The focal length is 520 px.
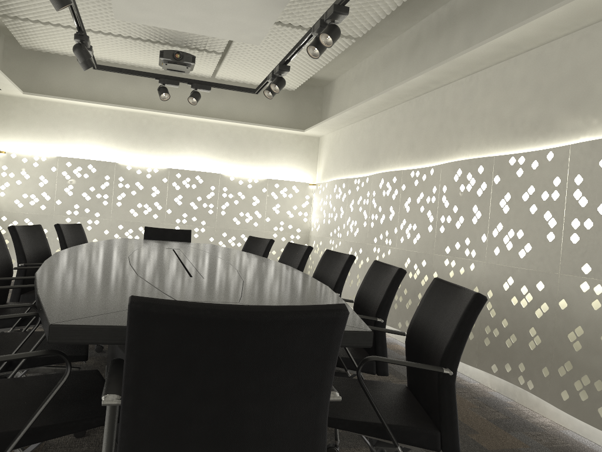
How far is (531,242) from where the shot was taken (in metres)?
2.81

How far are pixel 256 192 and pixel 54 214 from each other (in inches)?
90.0

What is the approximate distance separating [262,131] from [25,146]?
8.86 ft

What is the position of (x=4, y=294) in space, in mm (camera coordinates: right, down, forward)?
(-1498, 346, 2633)

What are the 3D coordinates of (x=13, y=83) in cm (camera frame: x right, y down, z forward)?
(-285, -141, 516)

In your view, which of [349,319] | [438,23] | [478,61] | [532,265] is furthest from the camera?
[438,23]

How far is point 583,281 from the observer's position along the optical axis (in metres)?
2.49

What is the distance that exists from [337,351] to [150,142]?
558 centimetres

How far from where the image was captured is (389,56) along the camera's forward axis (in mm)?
4911

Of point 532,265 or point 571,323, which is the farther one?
point 532,265

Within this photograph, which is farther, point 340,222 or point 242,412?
point 340,222

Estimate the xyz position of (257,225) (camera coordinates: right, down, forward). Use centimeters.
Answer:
(-54, 0, 641)

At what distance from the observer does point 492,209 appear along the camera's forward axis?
3.17 m

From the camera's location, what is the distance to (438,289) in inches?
69.4

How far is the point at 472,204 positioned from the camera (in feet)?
11.0

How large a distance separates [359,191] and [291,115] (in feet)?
6.31

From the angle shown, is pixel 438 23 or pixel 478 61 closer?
pixel 478 61

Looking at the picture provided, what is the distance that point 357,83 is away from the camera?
18.5 feet

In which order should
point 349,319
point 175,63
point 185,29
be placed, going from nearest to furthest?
point 349,319 < point 185,29 < point 175,63

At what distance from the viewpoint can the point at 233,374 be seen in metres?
0.97

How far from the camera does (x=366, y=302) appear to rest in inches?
94.3

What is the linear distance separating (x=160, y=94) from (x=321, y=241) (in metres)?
2.53

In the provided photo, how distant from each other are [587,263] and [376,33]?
305 cm
